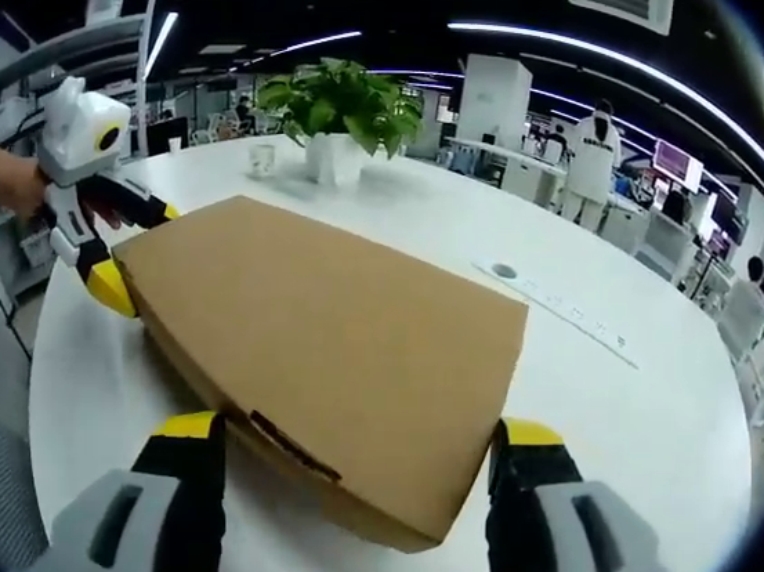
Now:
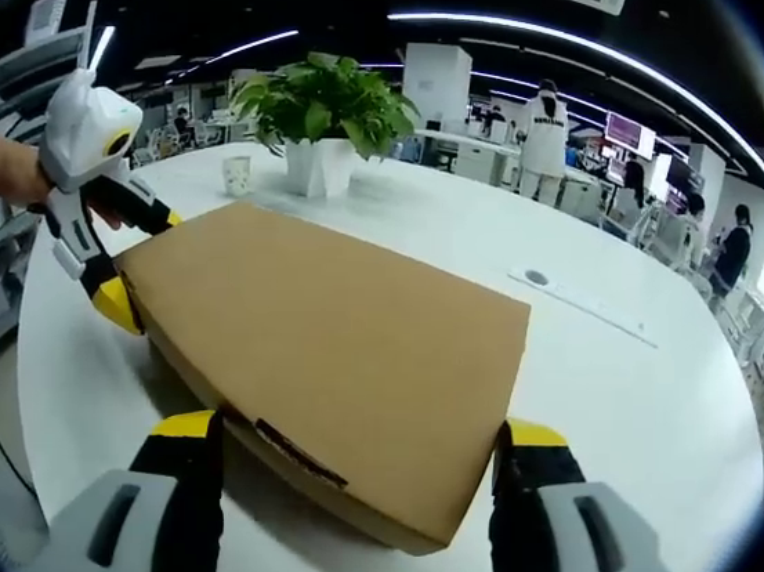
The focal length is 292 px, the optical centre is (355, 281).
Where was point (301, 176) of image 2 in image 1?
[316, 166]
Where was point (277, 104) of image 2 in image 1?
[294, 100]
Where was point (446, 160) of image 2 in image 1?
[498, 175]
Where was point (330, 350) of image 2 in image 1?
[206, 247]
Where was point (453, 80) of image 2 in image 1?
[512, 95]
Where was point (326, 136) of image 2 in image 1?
[334, 130]
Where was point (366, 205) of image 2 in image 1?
[373, 197]
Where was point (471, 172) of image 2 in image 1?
[518, 187]
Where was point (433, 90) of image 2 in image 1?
[491, 103]
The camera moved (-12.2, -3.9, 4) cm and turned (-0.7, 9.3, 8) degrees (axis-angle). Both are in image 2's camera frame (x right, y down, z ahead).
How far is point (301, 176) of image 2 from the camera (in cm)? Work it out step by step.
Same point in image 1: (316, 166)
Lens distortion: too large to triangulate
Depth ≈ 57.7 cm
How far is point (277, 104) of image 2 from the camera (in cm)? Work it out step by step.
Same point in image 1: (294, 100)
Lens distortion: too large to triangulate
Depth ≈ 46.4 cm
